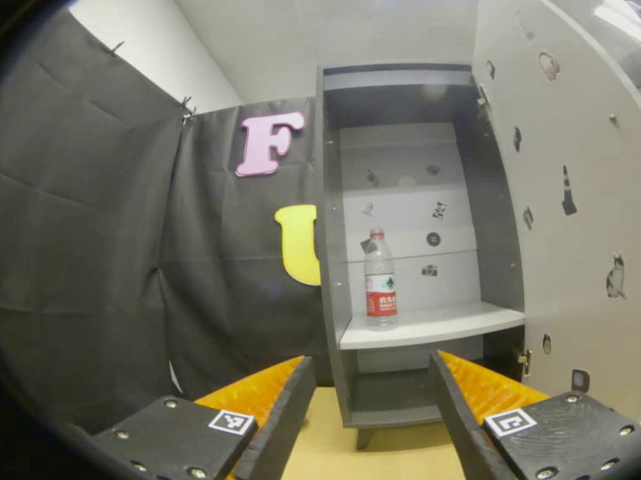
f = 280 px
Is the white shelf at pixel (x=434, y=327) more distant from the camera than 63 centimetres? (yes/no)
no
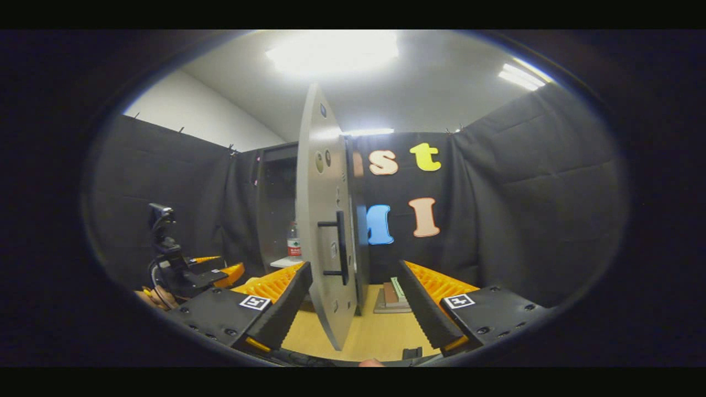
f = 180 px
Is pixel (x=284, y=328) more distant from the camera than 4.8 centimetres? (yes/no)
yes
